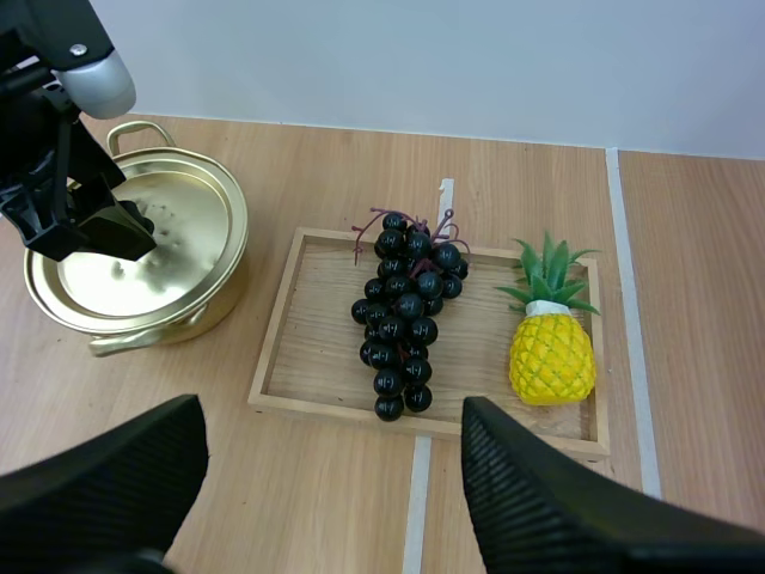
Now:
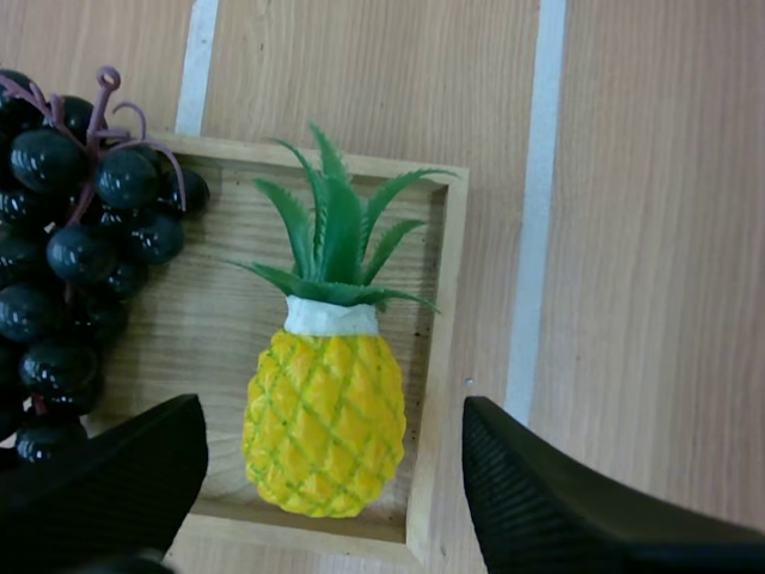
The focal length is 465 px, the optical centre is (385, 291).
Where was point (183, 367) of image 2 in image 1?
[452, 358]
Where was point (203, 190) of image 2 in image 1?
[468, 267]
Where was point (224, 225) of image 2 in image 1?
[469, 288]
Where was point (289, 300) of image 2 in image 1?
[532, 303]
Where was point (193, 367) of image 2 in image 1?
[457, 358]
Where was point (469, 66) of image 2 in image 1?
[580, 222]
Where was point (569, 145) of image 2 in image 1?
[638, 256]
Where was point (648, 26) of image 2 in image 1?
[664, 206]
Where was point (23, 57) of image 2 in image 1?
[357, 216]
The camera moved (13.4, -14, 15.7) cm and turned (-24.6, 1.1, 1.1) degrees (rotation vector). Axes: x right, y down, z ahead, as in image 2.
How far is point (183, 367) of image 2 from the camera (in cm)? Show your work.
In image 1: (452, 358)
Lens distortion: small
Without the rotation = (452, 358) rotated by (24.6, -1.1, -1.1) degrees = (444, 153)
Shift in x = 444 − 183 = 261 px
Pixels from centre = 444 − 385 = 59 px
Depth = (focal length × move right − pixels from centre × move ahead) / shift = (465 × 13.4 − 59 × 15.7) / 261 = (6231 − 926.3) / 261 = 5304.7 / 261 = 20.3 cm
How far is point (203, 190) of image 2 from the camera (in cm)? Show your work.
In image 1: (468, 267)
Lens distortion: small
Without the rotation = (468, 267) rotated by (24.6, -1.1, -1.1) degrees = (466, 47)
Shift in x = 466 − 203 = 263 px
Pixels from centre = 466 − 385 = 81 px
Depth = (focal length × move right − pixels from centre × move ahead) / shift = (465 × 13.4 − 81 × 15.7) / 263 = (6231 − 1271.7) / 263 = 4959.3 / 263 = 18.9 cm
